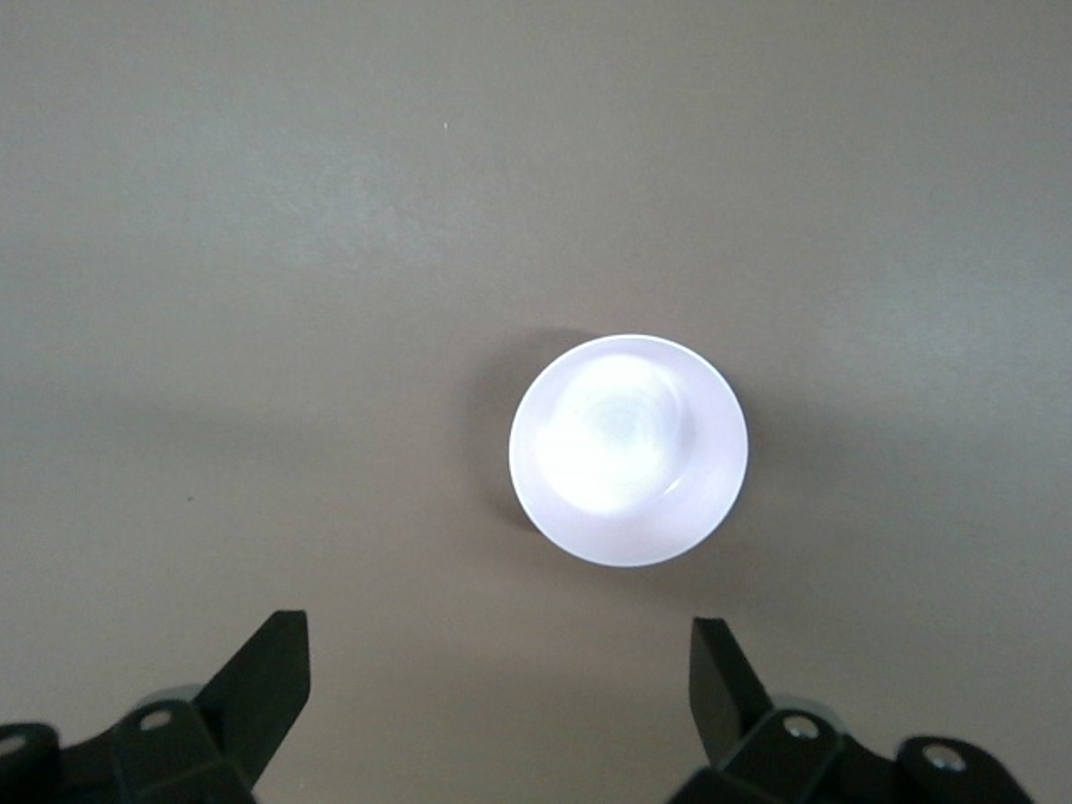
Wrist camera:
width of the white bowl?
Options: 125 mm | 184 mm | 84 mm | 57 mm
125 mm
